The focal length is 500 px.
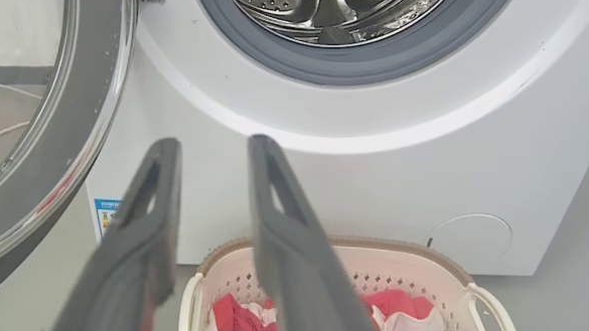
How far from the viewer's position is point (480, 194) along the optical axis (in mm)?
644

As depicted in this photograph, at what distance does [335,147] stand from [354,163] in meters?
0.031

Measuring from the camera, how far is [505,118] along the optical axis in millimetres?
575

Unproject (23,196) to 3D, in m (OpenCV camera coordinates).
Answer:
(-0.190, 0.023, 0.330)

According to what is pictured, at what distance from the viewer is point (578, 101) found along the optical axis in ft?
1.859

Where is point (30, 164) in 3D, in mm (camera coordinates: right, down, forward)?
(-197, 0, 350)

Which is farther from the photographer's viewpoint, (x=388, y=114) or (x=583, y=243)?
(x=583, y=243)

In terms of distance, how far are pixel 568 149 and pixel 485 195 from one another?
0.106 m

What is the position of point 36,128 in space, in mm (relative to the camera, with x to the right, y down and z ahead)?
(-199, -28, 360)

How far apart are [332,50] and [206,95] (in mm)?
150

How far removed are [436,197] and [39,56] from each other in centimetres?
48.5

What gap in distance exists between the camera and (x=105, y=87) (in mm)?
335

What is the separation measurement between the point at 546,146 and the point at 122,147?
495 mm

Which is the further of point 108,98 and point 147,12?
point 147,12

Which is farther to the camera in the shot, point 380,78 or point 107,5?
point 380,78

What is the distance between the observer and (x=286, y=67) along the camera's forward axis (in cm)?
54.3

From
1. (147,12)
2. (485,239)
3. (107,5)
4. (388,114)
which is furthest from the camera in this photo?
(485,239)

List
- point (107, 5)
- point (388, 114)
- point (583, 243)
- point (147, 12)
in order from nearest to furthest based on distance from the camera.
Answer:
point (107, 5), point (147, 12), point (388, 114), point (583, 243)

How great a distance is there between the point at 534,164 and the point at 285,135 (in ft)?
0.969

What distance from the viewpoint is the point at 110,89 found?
0.331 m

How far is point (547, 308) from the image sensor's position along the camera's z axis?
74.4 centimetres

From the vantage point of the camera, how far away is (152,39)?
51.0 centimetres

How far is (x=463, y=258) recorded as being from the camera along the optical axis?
2.344 feet
